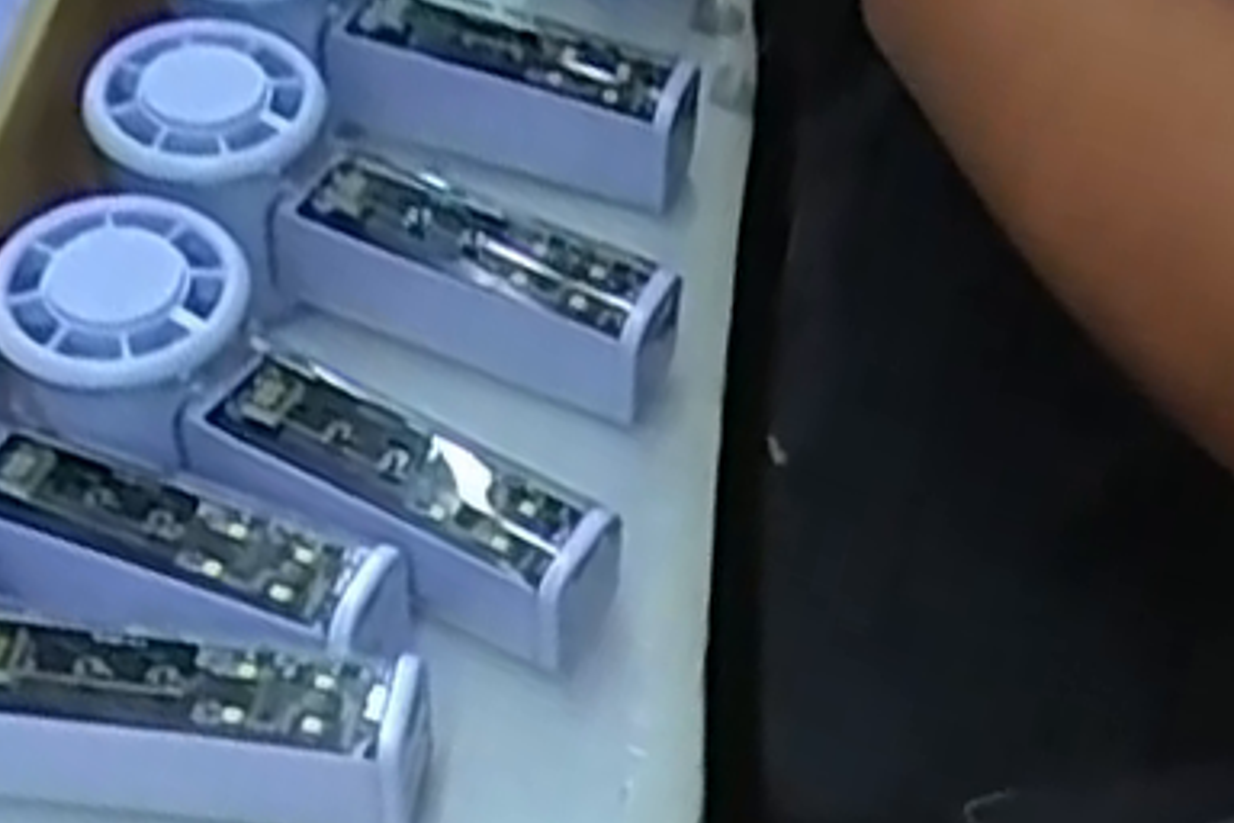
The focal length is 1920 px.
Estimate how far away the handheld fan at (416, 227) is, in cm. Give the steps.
Endpoints: (97, 62), (652, 393)
Physical size ≈ 16.5 cm
Size in the image = √((652 - 97)² + (393 - 62)²) = 646 px
Depth = focal length × physical size / size in the image = 1920 × 16.5 / 646 = 49.0 cm
